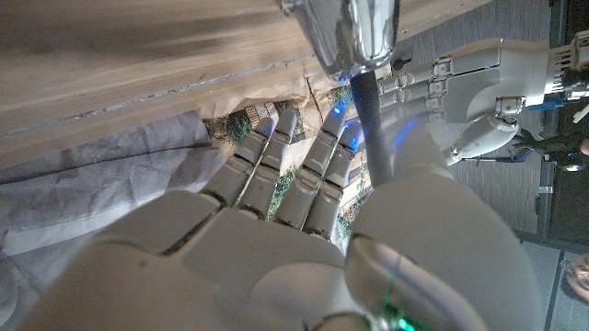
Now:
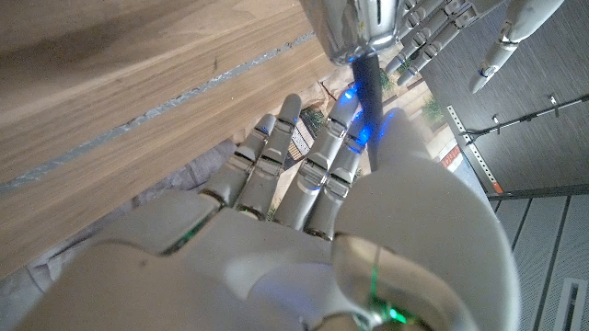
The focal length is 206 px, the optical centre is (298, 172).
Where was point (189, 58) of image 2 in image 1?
[174, 76]
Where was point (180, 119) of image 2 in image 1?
[146, 106]
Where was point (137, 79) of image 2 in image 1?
[106, 92]
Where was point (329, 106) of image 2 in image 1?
[308, 106]
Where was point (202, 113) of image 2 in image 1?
[173, 101]
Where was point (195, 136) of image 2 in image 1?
[158, 112]
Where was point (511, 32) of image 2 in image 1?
[460, 149]
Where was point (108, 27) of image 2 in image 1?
[86, 69]
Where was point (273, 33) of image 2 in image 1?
[272, 57]
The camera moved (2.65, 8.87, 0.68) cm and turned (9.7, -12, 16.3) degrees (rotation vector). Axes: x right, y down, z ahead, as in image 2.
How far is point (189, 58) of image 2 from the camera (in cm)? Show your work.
In image 1: (174, 76)
Lens distortion: small, but non-square pixels can throw off triangulation
Estimated depth ~ 20.7 cm
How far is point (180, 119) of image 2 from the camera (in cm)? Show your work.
In image 1: (146, 106)
Lens distortion: small
Without the rotation = (146, 106) rotated by (-9.7, 12, -16.3) degrees = (201, 181)
Parallax in y = 181 - 119 = 62 px
Pixels from centre = 181 - 172 = 9 px
Depth = (focal length * move down - pixels from centre * move ahead) / parallax = (206 * 8.87 - 9 * 0.68) / 62 = (1827.22 - 6.12) / 62 = 1821.1 / 62 = 29.4 cm
